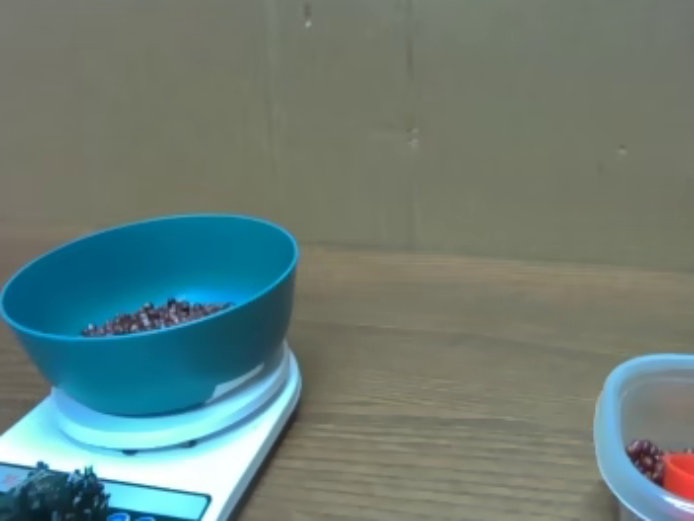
Input: Where along the depth axis is the scale at 235,425, counting from the camera? Tell me briefly.
Output: I'd say 374 millimeters.
Input: Which has the larger distance to the camera, the spot at pixel 655,259 or the spot at pixel 259,249? Tell me briefly.
Output: The spot at pixel 655,259, by depth.
Input: How far into the scene is the spot at pixel 430,196, counting from the camera? Tell me briefly.
Output: Estimated at 621 millimeters.
Input: Tell me how far into the scene the spot at pixel 353,277 sits, measured from the camera. Tell me briefly.
Output: It's roughly 607 millimeters from the lens.
Input: What's the camera's distance to the bowl at 156,346? Tell me briefly.
Output: Looks like 325 millimeters.
Input: What is the Euclidean distance between the bowl at 156,346 and the spot at pixel 424,263? Tell me briefly.
Output: Best guess: 347 millimeters.
Input: The spot at pixel 91,40 — depth? Tell me briefly.
Output: About 688 millimeters from the camera.
Input: Determine whether the spot at pixel 424,263 is positioned at a distance of less than 400 millimeters from the camera.
Output: no
